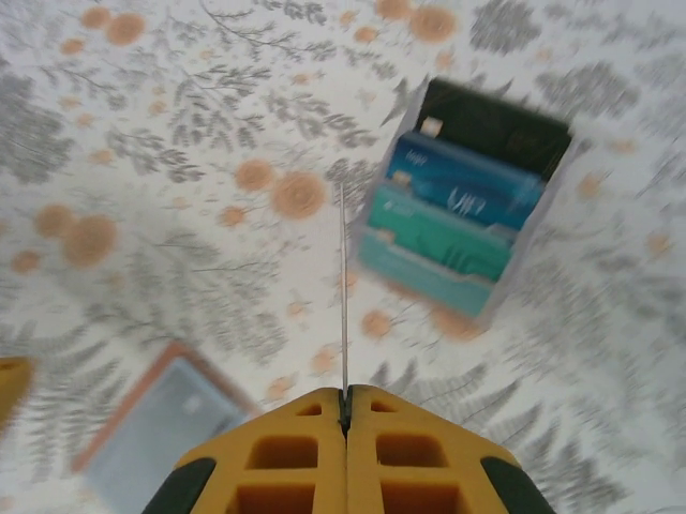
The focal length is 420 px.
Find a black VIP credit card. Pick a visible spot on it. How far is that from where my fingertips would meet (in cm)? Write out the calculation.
Where the fingertips would meet: pixel (346, 409), depth ~ 9.4 cm
Black VIP credit card: pixel (489, 125), depth ~ 25.2 cm
Forward = object depth - fingertip depth = 25.2 - 9.4 = 15.8 cm
Right of the fingertips ~ 8.6 cm
Down from the fingertips ~ -11.2 cm
Distance = sqrt(forward**2 + right**2 + down**2) = sqrt(15.8**2 + 8.6**2 + (-11.2)**2) = 21.2 cm
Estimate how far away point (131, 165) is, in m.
0.356
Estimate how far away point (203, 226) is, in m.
0.329
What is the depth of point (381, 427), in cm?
7.2
